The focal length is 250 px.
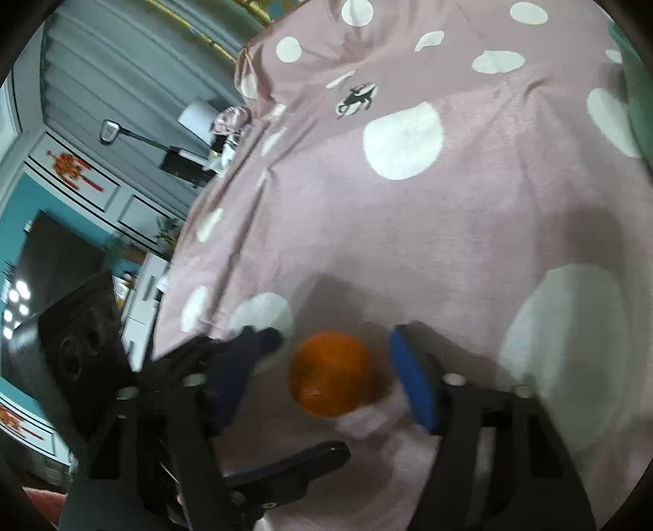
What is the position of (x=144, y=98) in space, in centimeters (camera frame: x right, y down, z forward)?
(-108.7, -99.0, 91.3)

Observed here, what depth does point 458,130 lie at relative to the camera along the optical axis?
13.9 centimetres

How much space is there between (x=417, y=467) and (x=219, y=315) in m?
0.204

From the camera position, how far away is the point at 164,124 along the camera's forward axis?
1.110 metres

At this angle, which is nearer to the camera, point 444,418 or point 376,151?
point 444,418

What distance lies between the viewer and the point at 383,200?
17.6 cm

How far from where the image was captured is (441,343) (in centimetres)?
10.6

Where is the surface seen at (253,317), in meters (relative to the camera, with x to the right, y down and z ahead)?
(-0.064, 0.044, 0.204)

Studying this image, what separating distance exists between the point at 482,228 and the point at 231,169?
0.494 m

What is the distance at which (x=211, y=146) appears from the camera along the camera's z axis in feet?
2.294

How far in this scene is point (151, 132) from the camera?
1.162m

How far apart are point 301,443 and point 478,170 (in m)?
0.198

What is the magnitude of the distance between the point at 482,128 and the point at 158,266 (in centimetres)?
230.4

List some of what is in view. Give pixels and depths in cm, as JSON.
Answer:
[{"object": "lamp", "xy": [196, 119], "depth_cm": 90.4}, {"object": "orange", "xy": [330, 374], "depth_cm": 10.4}]

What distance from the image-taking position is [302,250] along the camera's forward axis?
209 mm

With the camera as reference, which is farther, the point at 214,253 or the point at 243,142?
the point at 243,142

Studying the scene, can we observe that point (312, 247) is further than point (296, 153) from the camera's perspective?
No

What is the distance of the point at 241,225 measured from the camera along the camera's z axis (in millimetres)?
252
